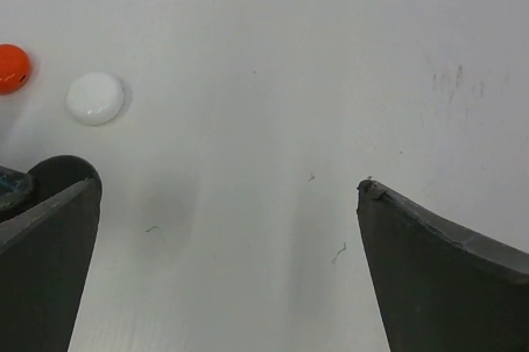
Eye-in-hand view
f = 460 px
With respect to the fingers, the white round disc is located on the left.
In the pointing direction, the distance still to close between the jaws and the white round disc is 18 centimeters.
